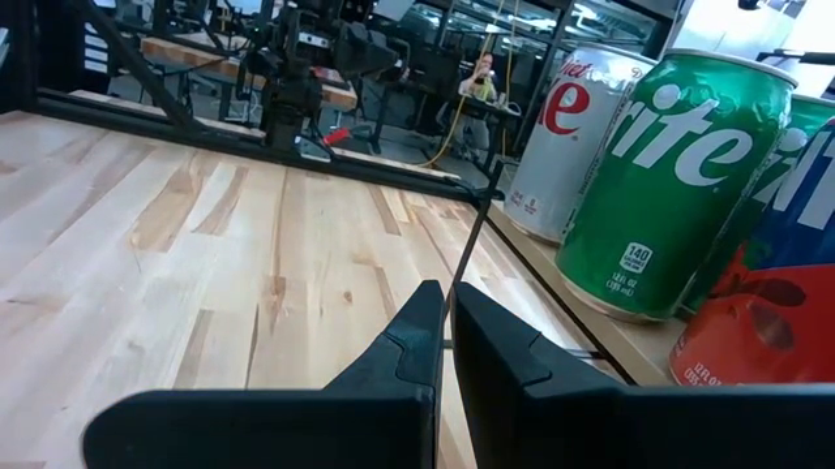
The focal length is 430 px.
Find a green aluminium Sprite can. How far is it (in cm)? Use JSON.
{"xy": [702, 119], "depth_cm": 17.6}
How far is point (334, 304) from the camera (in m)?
0.374
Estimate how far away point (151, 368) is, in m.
0.264
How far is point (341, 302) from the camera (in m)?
0.378
